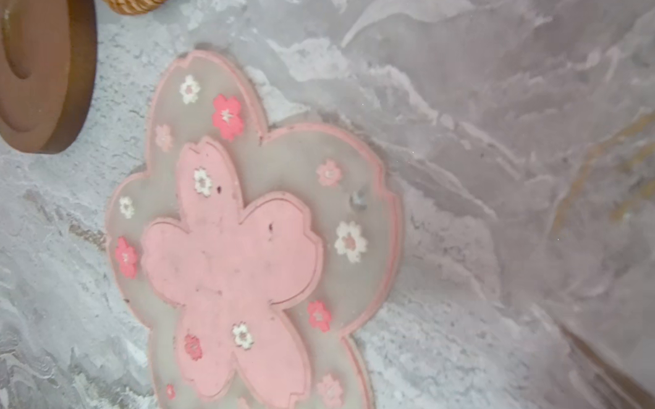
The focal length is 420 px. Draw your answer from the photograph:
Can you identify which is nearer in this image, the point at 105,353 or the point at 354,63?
the point at 354,63

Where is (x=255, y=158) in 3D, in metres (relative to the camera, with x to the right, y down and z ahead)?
(-0.024, -0.014, 0.149)

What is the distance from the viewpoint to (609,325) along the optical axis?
8.8 cm

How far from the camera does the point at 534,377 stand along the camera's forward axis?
0.323 ft

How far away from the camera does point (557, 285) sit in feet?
0.311

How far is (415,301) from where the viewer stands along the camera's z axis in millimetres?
117

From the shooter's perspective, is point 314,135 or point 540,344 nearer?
point 540,344

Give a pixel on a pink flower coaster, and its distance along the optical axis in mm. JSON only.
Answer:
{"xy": [249, 262], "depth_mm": 155}

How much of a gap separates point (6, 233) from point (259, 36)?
24.0cm

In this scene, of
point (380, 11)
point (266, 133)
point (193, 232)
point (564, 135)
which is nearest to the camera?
point (564, 135)

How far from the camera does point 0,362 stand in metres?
0.321

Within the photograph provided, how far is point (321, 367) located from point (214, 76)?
0.339 ft

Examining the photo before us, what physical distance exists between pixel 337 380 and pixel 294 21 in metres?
0.109

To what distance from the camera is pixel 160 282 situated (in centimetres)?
18.8

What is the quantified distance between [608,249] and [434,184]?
4.4 cm

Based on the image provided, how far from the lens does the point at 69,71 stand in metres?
0.201

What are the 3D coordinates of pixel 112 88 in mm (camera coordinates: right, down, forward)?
(-94, -47, 202)

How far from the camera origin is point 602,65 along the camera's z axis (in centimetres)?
8.8
